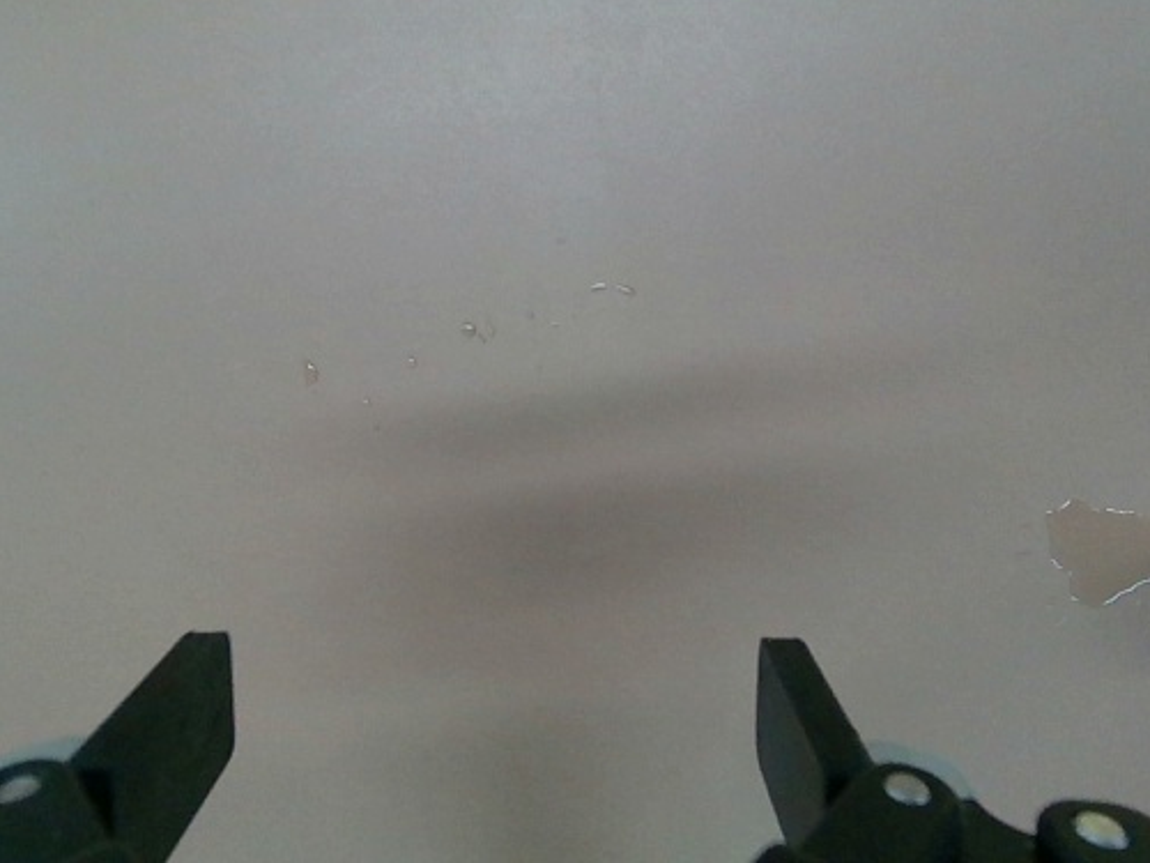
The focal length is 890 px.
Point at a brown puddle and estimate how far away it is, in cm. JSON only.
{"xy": [1112, 553], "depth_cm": 54.9}
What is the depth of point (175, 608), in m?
0.582
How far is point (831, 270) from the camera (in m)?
0.533
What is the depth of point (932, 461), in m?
0.546
